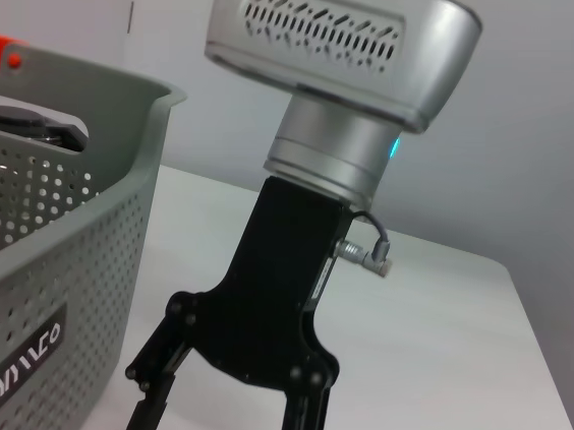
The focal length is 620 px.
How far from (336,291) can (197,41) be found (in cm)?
43.3

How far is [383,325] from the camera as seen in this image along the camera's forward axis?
0.596 meters

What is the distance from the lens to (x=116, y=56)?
2.901 feet

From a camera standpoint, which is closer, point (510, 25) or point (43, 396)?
point (43, 396)

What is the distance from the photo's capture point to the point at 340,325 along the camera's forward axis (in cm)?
57.6

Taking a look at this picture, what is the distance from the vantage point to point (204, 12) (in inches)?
33.77

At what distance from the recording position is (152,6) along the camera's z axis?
863 mm

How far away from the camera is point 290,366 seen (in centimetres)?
28.0

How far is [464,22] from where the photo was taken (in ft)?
0.779

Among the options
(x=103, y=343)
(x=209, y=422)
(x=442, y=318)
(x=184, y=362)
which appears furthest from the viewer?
(x=442, y=318)

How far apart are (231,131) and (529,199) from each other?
16.91 inches

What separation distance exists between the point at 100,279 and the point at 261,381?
0.098 metres

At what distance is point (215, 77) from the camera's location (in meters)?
0.885

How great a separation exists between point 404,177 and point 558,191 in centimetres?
20.4

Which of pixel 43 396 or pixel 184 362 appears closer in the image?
pixel 43 396

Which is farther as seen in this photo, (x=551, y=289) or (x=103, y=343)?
(x=551, y=289)

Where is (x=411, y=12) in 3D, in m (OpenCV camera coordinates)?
(0.047, -0.076, 0.235)

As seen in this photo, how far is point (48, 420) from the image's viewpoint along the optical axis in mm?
295

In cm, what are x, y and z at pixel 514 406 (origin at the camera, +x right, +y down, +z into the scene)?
(18.7, 15.7, 51.6)

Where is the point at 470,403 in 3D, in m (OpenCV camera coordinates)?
(0.148, 0.152, 0.506)

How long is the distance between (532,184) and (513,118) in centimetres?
9.6

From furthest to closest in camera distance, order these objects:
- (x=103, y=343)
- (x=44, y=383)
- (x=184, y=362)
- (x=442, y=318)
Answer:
(x=442, y=318), (x=184, y=362), (x=103, y=343), (x=44, y=383)

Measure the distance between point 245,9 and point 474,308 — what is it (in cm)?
52.4
